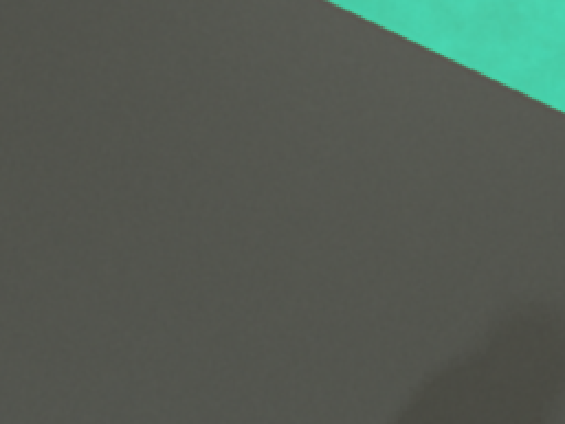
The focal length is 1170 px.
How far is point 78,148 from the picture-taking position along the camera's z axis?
17.22 inches

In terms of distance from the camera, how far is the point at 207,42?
0.451 m

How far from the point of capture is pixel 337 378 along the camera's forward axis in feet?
1.326

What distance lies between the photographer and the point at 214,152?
0.435 m

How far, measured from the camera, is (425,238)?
1.383 feet
